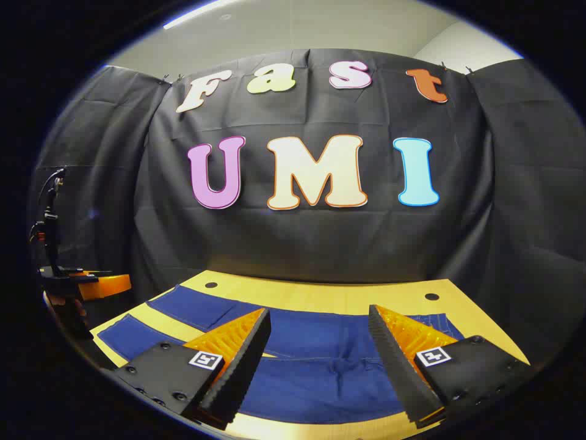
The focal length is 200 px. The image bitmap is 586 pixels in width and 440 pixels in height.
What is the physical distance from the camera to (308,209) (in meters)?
0.71

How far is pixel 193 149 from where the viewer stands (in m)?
0.76

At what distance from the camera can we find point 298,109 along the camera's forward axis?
70.7 cm

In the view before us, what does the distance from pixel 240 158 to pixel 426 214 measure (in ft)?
2.55

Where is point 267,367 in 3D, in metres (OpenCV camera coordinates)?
(-0.068, 0.335, 0.286)

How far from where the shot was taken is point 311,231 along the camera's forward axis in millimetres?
715

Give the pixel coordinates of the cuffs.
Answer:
(130, 330)

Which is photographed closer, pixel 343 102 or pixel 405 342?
pixel 405 342

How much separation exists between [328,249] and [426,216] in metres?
0.41

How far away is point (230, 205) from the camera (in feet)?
2.46

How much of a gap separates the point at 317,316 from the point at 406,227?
0.49 m

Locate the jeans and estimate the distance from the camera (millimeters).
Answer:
(319, 360), 303 millimeters

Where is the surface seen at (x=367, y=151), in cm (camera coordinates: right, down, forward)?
(27.8, -30.1, 67.0)

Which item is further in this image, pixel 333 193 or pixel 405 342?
pixel 333 193

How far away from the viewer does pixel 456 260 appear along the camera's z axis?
60.5 cm

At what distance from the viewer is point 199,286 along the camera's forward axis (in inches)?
26.66

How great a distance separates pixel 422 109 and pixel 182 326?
128.4 centimetres

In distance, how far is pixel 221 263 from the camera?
0.81 metres

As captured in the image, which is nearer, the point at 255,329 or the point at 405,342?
the point at 405,342
